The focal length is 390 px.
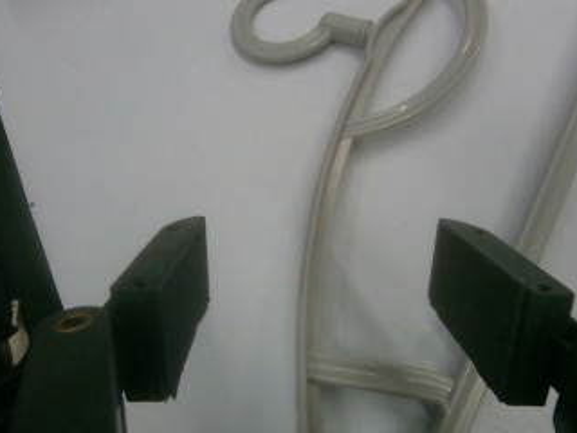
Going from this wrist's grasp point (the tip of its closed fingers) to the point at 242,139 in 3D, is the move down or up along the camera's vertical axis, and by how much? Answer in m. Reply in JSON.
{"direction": "up", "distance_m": 0.045}

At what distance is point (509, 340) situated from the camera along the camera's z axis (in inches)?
2.84

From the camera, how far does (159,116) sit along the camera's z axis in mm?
210

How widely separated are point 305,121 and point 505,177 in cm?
9.4

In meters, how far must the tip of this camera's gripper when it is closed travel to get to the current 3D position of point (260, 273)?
0.07

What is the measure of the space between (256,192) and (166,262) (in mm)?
111

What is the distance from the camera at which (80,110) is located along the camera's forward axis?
221mm

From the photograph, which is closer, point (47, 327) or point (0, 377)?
point (47, 327)

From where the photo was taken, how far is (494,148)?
17.5 centimetres

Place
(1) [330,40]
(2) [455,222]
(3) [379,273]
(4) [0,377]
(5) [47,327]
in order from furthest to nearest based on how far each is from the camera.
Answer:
(4) [0,377] → (1) [330,40] → (3) [379,273] → (2) [455,222] → (5) [47,327]

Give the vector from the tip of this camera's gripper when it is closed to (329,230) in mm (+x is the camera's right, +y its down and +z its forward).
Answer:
(10, -1, 61)

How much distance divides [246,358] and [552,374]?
0.375 ft

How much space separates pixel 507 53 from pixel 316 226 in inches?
5.04

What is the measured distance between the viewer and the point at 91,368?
0.06 meters

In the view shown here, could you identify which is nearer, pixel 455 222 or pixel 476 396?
pixel 455 222

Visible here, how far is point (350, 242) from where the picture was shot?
0.559 ft

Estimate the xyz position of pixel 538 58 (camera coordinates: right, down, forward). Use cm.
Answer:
(12.0, -7.6, 18.8)

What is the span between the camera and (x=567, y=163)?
167 millimetres

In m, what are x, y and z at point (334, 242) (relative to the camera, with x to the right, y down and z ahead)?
(0.020, 0.011, 0.171)

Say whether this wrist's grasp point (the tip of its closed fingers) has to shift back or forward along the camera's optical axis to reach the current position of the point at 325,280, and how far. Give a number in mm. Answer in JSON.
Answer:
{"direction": "forward", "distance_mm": 54}

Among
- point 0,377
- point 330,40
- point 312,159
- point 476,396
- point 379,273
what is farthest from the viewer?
point 0,377

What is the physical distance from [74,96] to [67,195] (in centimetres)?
6.4

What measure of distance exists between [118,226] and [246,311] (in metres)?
0.08

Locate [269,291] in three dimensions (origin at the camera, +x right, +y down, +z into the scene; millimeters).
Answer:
(-8, 32, 168)

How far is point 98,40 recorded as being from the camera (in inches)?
9.39

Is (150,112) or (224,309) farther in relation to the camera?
(150,112)

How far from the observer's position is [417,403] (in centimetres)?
14.4
